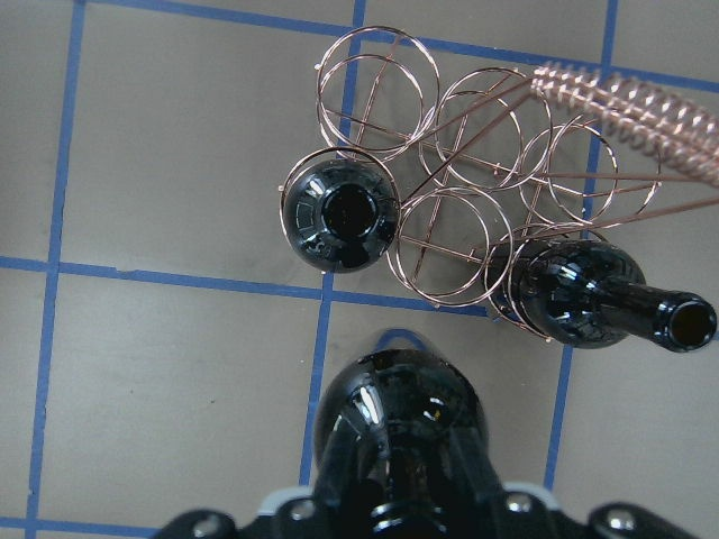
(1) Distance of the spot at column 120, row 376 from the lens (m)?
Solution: Maybe 0.472 metres.
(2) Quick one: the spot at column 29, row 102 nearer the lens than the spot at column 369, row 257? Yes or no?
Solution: no
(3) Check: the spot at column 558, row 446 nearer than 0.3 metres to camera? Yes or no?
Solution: no
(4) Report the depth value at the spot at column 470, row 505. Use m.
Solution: Roughly 0.115 metres.
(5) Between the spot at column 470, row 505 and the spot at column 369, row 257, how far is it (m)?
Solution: It's about 0.214 metres.
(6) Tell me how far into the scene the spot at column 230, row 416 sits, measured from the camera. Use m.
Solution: 0.482 metres from the camera.
